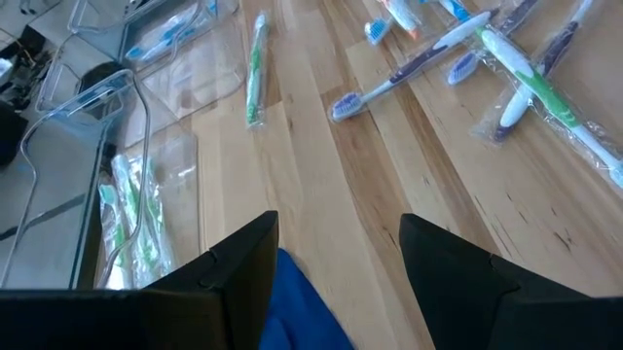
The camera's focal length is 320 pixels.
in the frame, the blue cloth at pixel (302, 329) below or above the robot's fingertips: below
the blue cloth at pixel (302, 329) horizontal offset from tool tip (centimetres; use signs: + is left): 1.9
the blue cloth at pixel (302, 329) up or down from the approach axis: down
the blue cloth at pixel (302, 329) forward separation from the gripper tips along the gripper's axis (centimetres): 9.1
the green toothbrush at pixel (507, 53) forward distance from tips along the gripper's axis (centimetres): 17.9
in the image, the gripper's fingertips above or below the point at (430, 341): above
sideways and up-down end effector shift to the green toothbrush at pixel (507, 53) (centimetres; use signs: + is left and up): -14.8, 6.4
